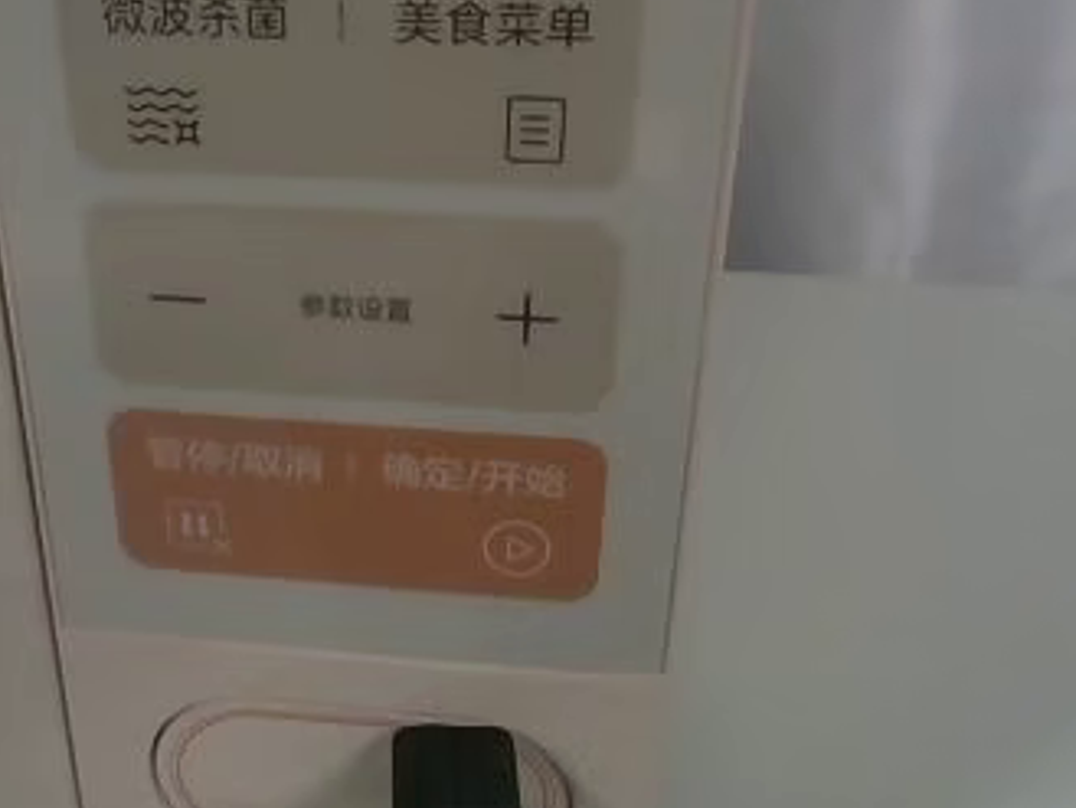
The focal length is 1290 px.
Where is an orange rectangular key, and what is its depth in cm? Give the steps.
Pixel: (358, 498)
Opposite edges: (112, 489), (604, 522)
Apparent span = sqrt((604 - 112)^2 + (522 - 489)^2) = 493 px
Real span ≈ 6.0 cm
Depth = focal length * real span / apparent span = 1290 * 6.0 / 493 = 15.7 cm
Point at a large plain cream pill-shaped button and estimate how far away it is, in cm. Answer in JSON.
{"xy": [279, 767], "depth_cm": 17.6}
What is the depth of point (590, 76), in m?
0.128
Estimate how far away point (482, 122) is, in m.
0.132
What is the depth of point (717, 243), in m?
0.136
